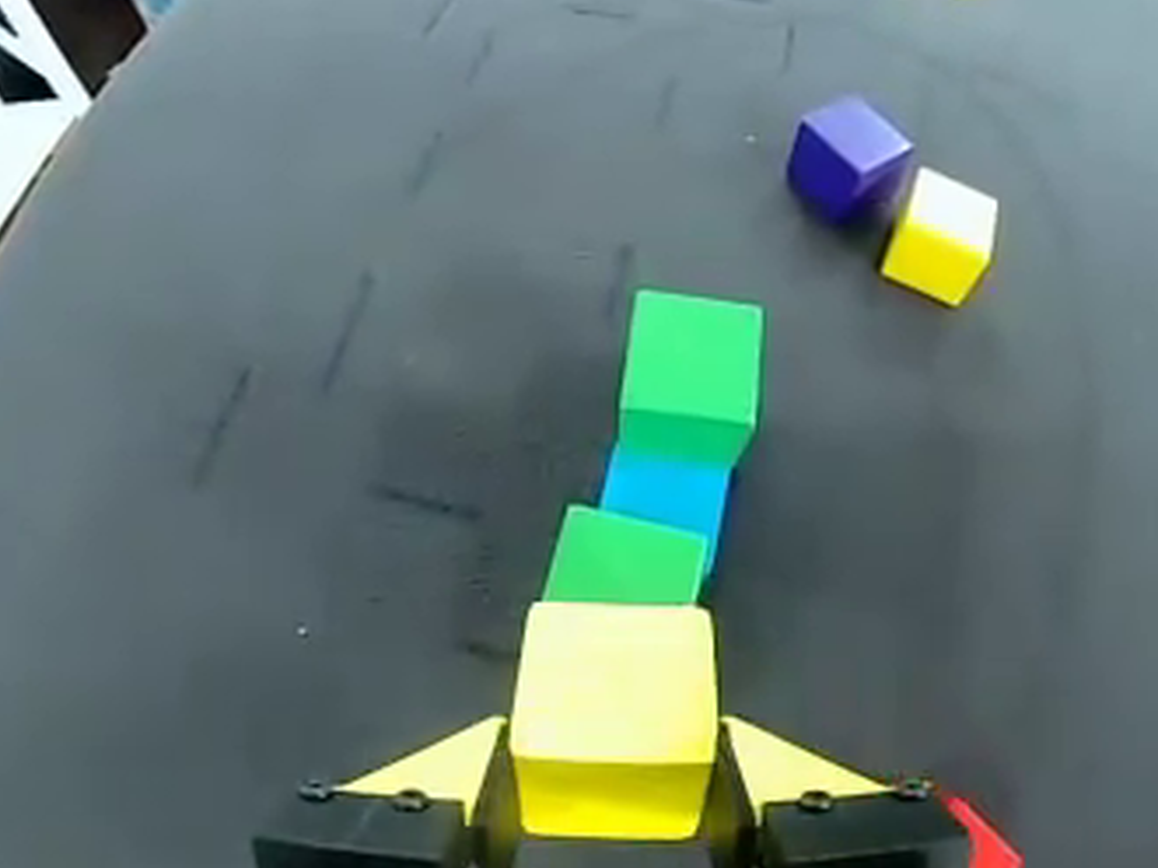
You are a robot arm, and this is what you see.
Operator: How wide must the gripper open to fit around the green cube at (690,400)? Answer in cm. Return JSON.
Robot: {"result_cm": 3.0}
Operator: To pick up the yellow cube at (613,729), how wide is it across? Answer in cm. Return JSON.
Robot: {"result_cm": 3.0}
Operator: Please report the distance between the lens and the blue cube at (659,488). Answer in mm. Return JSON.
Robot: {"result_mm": 184}
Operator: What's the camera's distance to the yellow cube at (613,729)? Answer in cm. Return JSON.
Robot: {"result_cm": 10.2}
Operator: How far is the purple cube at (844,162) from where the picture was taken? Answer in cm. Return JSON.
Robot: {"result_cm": 22.6}
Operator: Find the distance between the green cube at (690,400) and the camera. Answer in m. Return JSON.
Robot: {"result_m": 0.159}
